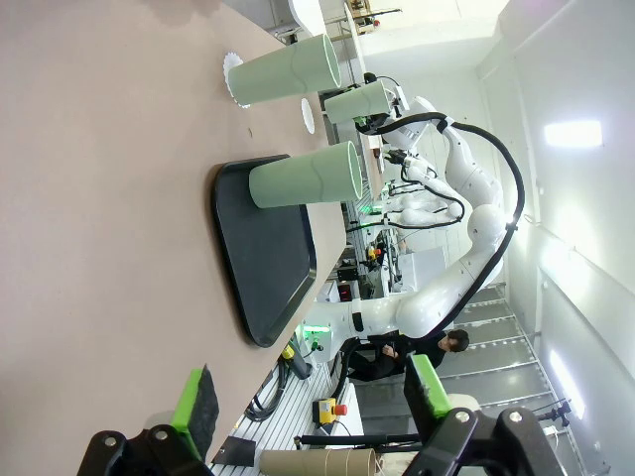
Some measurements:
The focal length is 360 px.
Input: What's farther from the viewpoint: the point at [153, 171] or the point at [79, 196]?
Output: point at [153, 171]
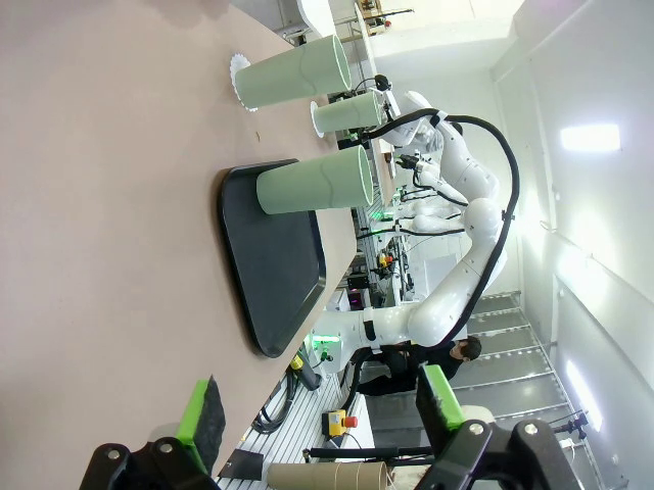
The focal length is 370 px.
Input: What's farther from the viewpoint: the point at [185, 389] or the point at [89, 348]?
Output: point at [185, 389]
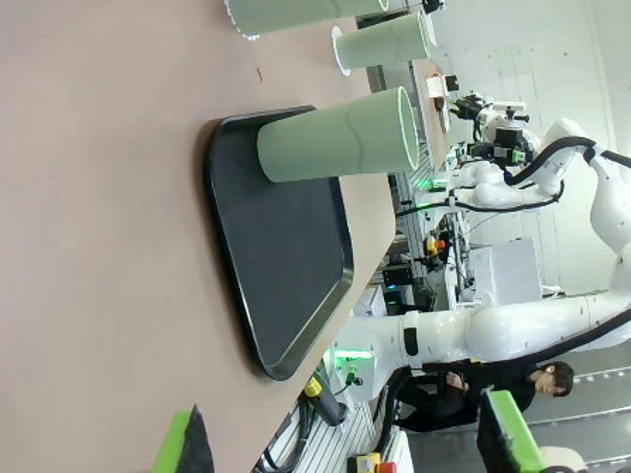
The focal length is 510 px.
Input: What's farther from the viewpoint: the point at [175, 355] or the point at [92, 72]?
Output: point at [175, 355]
